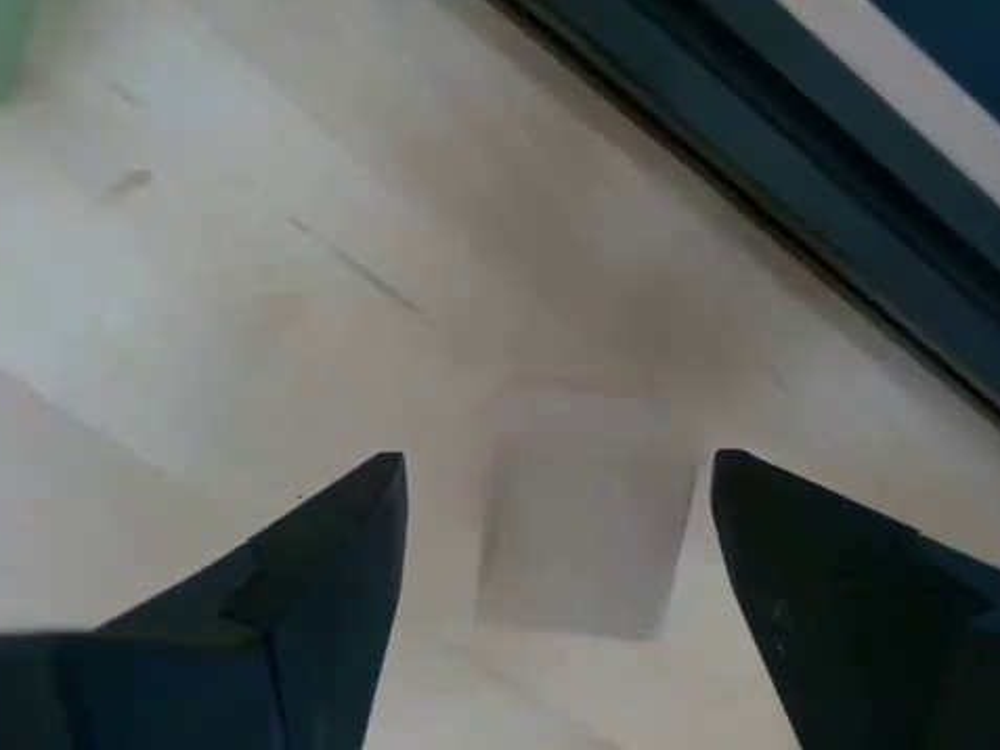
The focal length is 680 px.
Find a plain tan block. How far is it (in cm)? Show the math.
Location: (590, 512)
Edges: (490, 501), (686, 524)
Apparent size = sqrt((686 - 490)^2 + (524 - 501)^2) = 197 px
Physical size: about 3.6 cm
Distance from the camera = focal length * physical size / apparent size = 680 * 3.6 / 197 = 12.4 cm
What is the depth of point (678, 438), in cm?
12.2
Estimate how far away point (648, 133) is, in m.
0.11
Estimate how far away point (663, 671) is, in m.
0.13
